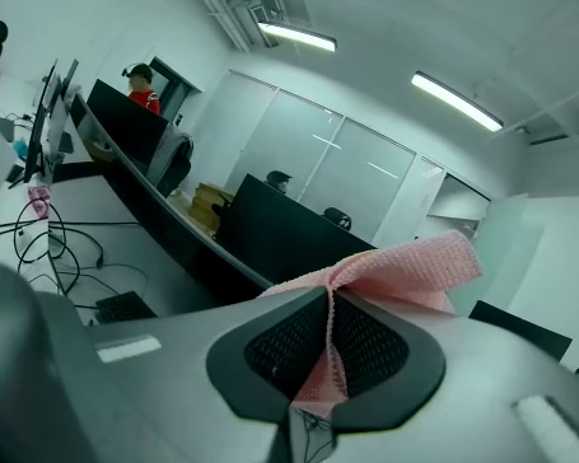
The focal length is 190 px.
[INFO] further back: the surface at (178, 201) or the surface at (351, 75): the surface at (178, 201)
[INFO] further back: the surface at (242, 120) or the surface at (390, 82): the surface at (242, 120)
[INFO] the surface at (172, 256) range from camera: 2.4ft
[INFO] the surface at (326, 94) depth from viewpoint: 7.6ft
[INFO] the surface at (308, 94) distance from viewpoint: 7.9ft
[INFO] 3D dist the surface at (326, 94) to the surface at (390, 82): 3.3ft
